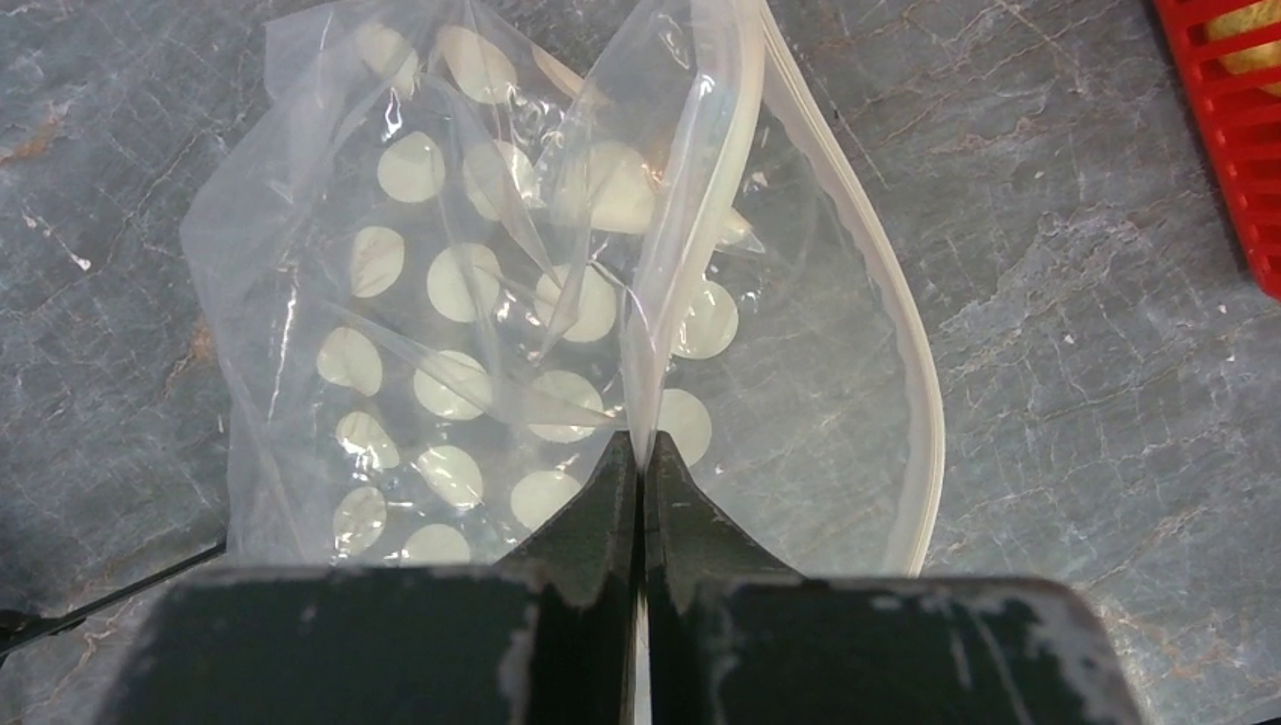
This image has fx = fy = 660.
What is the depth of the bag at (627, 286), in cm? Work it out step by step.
Actual size ≈ 30.5 cm
Edge pixels: (197, 286), (905, 286)
Size in the image = 905 − 197 = 708 px
Depth = focal length × actual size ÷ size in the image = 660 × 30.5 ÷ 708 = 28.4 cm
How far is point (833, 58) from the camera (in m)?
0.27
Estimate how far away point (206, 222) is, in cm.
27.0
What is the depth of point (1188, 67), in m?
0.26
